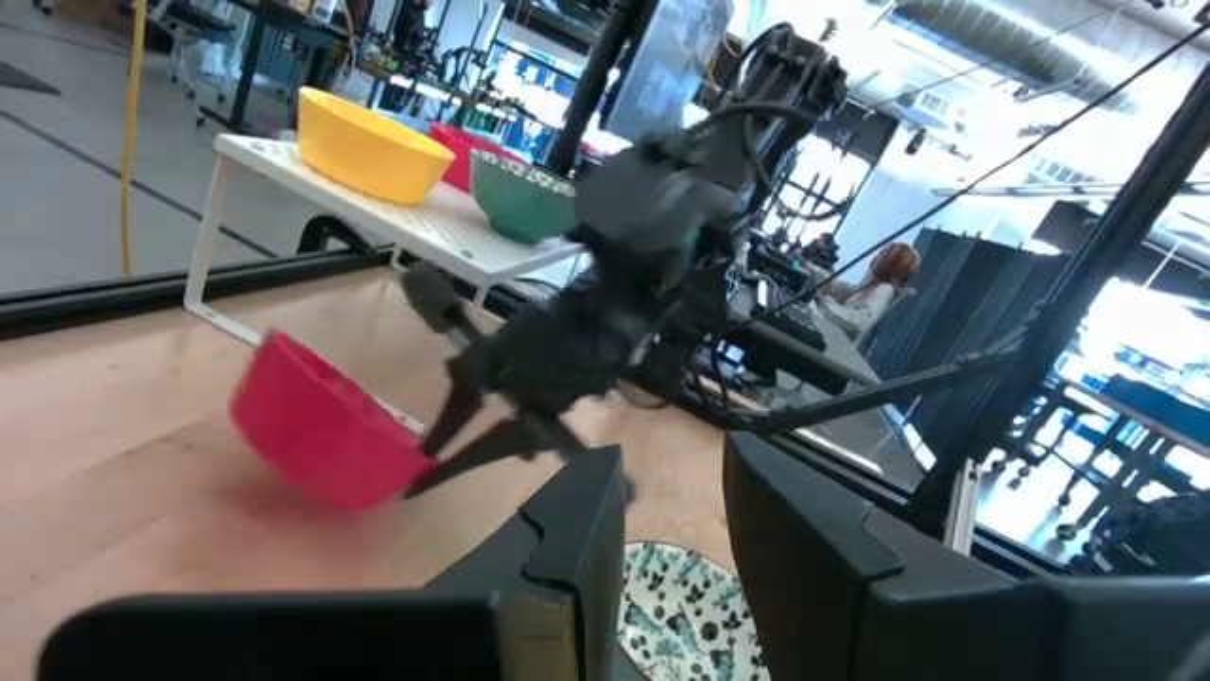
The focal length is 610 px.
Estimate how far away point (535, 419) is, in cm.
33.7
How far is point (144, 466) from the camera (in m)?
0.314
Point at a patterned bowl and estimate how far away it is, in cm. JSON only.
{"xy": [687, 630], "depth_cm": 35.4}
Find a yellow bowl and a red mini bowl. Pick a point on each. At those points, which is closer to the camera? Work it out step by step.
Yellow bowl: at (360, 148), depth ≈ 42.4 cm
Red mini bowl: at (322, 432), depth ≈ 29.0 cm
Comparison: 29.0 < 42.4
Answer: red mini bowl
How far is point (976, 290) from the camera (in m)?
3.557
